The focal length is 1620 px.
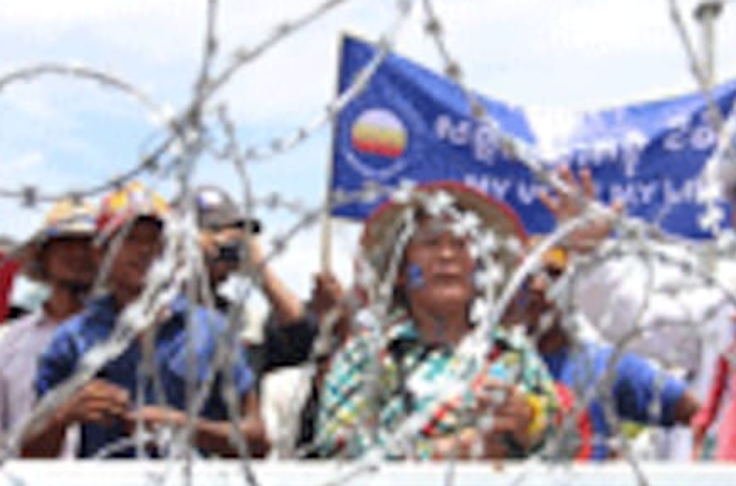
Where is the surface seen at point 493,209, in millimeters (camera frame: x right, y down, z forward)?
(328, -88, 4228)

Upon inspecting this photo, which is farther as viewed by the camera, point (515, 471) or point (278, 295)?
point (278, 295)

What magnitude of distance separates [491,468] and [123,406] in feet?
5.92

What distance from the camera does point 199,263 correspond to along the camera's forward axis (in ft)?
6.59

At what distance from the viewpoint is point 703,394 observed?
446 centimetres

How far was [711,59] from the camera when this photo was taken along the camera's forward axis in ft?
30.8

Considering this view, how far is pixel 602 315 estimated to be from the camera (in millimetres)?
4560

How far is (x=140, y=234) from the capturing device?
4158 millimetres

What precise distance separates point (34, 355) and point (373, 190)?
2.80 meters

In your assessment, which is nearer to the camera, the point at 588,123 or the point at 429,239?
the point at 429,239

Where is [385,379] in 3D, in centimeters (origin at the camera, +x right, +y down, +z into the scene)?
(4, 30, 352)

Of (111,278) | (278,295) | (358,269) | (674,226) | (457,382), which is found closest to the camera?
(457,382)

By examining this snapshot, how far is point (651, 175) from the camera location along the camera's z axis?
25.3ft

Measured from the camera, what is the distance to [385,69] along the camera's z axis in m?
7.60

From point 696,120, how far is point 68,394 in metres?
6.02

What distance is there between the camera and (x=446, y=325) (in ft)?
12.5

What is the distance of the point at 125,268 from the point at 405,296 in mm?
742

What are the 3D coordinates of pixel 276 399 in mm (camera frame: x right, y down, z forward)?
(-315, 537, 5555)

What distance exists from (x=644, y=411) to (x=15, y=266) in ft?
5.83

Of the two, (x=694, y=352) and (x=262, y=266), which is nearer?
(x=262, y=266)

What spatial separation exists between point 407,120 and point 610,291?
3068 mm

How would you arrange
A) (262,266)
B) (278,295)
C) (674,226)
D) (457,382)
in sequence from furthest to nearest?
(674,226) → (278,295) → (457,382) → (262,266)

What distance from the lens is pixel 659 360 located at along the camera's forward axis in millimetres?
4518
